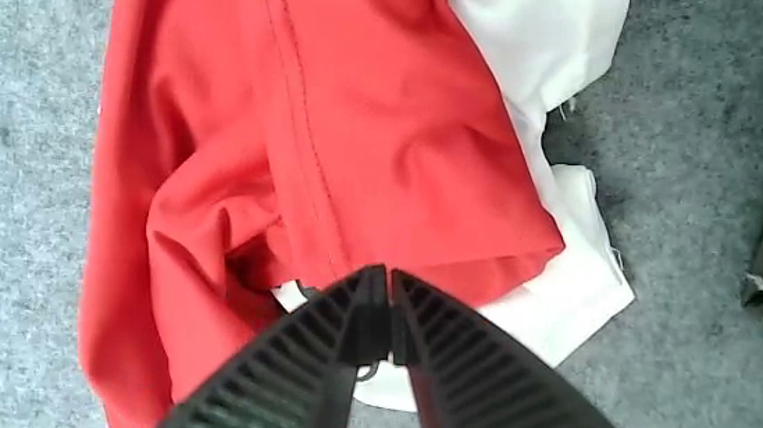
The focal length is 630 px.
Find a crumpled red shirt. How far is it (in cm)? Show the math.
Location: (313, 78)
Edges: (96, 148), (519, 148)
Span in pixels = 519 - 96 = 423 px
Real span: about 13.2 cm
Depth = focal length * real span / span in pixels = 630 * 13.2 / 423 = 19.7 cm
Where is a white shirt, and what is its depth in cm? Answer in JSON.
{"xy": [548, 24], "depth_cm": 21.5}
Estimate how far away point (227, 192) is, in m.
0.204
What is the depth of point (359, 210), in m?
0.197
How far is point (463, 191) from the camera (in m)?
0.190
